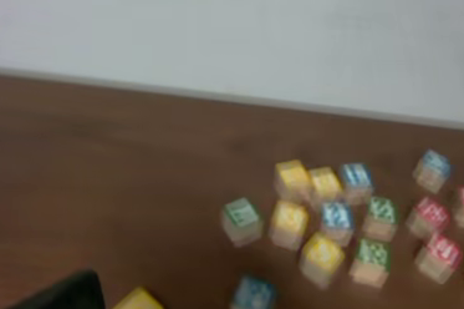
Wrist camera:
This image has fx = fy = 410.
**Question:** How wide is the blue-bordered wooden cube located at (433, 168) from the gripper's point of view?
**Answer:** Around 3.8 centimeters across.

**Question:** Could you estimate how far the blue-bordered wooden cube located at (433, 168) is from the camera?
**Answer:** About 51.1 centimeters.

